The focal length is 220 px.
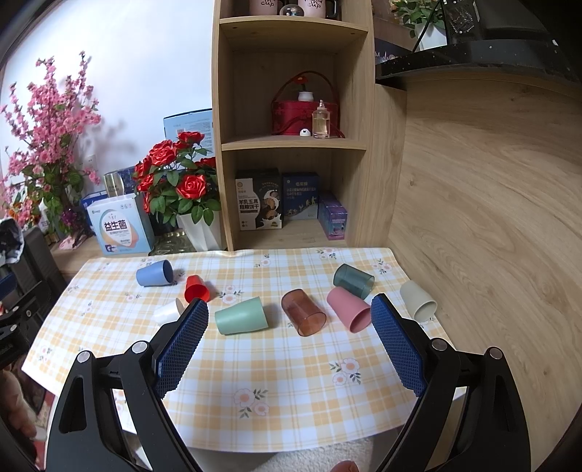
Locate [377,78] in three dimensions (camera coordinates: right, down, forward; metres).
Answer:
(0.250, -0.454, 0.465)

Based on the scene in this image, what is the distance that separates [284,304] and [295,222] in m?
0.53

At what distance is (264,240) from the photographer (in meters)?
0.85

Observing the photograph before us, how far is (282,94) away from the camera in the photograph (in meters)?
0.72

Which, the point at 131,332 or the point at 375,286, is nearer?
the point at 131,332

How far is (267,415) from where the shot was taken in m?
0.30

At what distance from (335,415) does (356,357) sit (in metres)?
0.14

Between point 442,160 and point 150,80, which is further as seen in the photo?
point 150,80

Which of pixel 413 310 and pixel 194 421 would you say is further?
pixel 413 310

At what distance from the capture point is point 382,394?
323 millimetres

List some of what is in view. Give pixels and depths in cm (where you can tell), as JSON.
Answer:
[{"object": "wooden wall", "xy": [491, 218]}, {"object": "yellow checked tablecloth", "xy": [276, 366], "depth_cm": 39.4}, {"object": "mint green cup", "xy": [241, 316], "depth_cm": 44.1}, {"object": "brown clear cup", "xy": [303, 312]}, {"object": "beige cup", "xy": [418, 301], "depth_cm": 45.5}, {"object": "dark teal cup", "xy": [353, 280], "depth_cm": 53.7}]

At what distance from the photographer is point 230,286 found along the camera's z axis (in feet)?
1.96

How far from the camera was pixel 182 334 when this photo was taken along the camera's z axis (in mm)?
81

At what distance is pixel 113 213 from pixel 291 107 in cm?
77.7

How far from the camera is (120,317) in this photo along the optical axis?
46.4 cm

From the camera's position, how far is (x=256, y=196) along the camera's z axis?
2.775 feet

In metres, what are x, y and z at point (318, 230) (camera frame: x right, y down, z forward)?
(0.129, -0.048, 0.922)

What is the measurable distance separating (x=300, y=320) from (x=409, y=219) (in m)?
0.45
